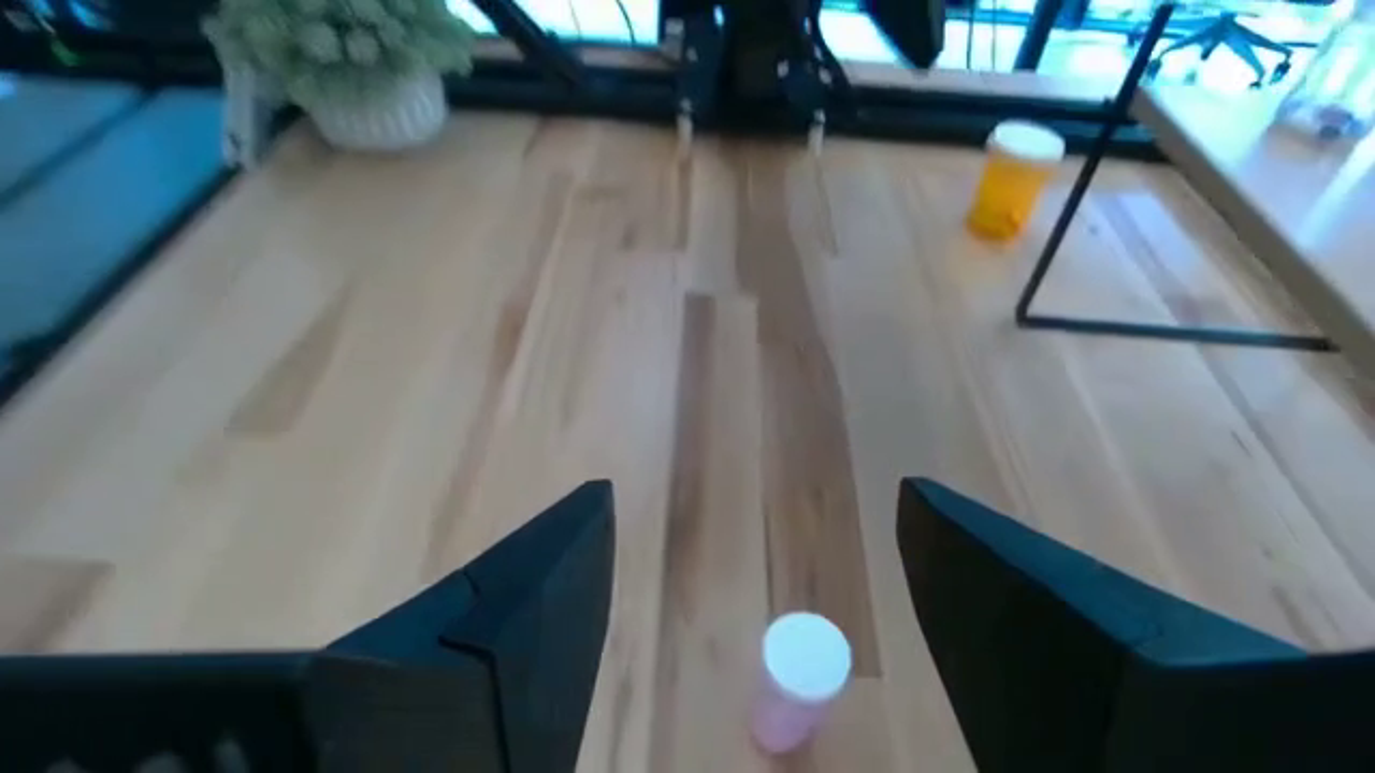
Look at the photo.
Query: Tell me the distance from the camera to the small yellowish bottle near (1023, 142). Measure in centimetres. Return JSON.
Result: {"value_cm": 45.3}
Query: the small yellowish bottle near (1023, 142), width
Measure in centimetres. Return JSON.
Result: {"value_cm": 3.9}
